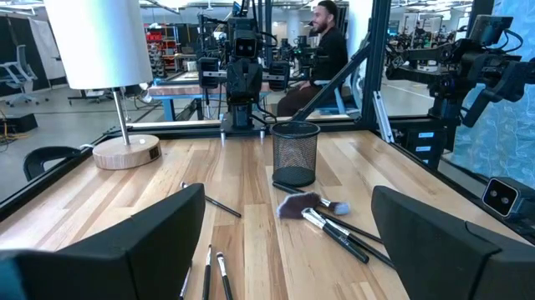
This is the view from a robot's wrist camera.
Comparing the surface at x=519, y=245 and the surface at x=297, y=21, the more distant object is the surface at x=297, y=21.
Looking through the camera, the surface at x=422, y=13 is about 4.17 m away.
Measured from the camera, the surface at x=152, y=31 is 4.01 m away.
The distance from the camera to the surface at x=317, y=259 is 0.32 m.
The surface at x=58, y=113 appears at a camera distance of 4.58 m.
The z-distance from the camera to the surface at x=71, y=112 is 4.61 m.
